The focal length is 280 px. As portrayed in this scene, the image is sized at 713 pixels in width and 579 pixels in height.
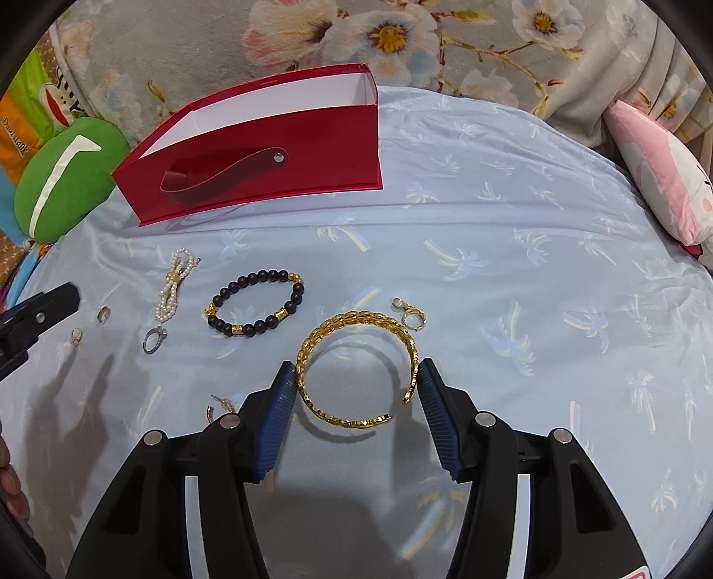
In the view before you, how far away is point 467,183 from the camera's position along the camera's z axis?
27.8 cm

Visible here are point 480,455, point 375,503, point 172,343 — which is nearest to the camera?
point 480,455

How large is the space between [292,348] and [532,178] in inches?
14.28

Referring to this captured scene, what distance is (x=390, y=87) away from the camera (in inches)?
15.10

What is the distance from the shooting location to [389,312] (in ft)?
0.575

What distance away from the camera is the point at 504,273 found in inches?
7.56

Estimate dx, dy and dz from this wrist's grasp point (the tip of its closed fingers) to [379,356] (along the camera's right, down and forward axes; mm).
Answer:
(11, -4, 28)

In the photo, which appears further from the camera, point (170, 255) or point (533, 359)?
point (170, 255)

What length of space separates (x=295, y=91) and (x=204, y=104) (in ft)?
0.564

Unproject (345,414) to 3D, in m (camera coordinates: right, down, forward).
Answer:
(-0.007, 0.061, 0.136)

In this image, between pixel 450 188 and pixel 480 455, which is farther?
pixel 450 188

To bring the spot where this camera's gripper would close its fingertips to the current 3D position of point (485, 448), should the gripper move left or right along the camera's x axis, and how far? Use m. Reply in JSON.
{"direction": "right", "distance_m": 0.034}

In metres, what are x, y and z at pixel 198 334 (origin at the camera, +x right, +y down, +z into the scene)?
(-0.113, 0.025, 0.171)

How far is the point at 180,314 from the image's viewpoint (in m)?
0.184

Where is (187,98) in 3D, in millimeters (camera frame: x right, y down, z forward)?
(-356, -421, 377)

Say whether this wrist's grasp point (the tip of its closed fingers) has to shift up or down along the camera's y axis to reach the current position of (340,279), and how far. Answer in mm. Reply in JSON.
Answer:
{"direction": "up", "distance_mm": 50}

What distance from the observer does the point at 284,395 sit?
100 mm

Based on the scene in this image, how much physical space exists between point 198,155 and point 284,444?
271 millimetres

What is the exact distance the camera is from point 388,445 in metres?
0.124

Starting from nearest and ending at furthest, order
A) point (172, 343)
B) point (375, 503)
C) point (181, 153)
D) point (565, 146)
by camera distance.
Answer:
1. point (375, 503)
2. point (172, 343)
3. point (181, 153)
4. point (565, 146)

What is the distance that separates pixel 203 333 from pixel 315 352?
84mm

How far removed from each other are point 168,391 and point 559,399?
24.8 cm

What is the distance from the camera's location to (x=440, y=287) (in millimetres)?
186

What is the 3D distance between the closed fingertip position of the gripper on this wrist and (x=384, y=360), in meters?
0.030

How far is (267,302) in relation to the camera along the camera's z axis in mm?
186

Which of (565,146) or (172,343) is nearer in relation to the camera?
(172,343)

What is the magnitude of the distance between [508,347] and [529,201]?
205mm
